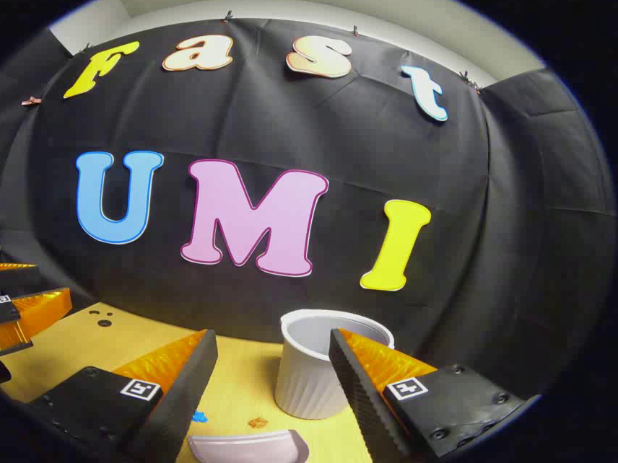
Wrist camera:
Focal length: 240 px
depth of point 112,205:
46.9 centimeters.
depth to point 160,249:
52.7 centimeters.
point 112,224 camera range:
47.4 centimeters.
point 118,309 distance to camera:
56.2 centimeters.
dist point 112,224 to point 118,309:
37.6 centimeters.
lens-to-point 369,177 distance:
58.4 centimeters.
